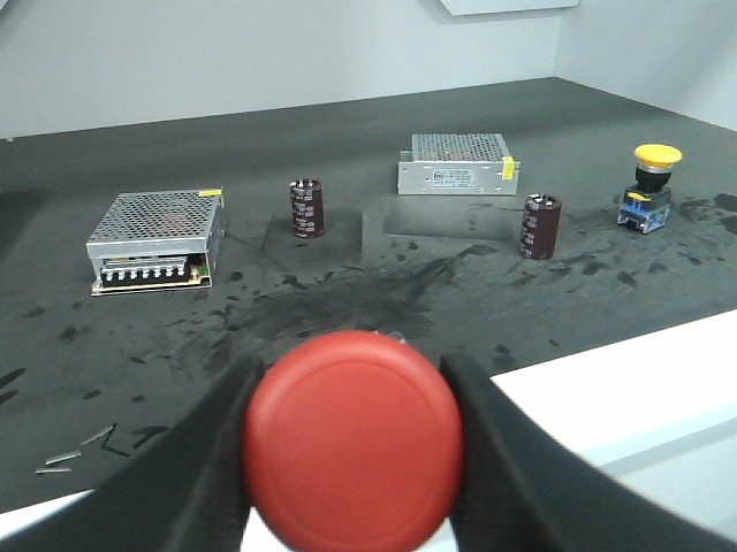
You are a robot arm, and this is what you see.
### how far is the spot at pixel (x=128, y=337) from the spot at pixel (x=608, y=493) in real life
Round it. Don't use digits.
Forty centimetres.

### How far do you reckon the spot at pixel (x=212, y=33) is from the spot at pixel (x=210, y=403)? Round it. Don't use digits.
Ninety centimetres.

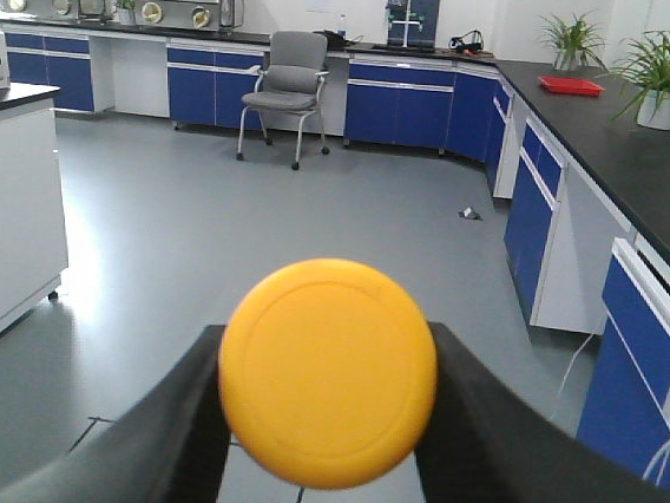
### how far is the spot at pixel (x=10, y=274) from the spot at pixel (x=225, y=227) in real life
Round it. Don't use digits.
One hundred fifteen centimetres.

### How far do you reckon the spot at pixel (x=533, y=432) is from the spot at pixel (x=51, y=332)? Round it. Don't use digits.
Two hundred twenty-one centimetres.

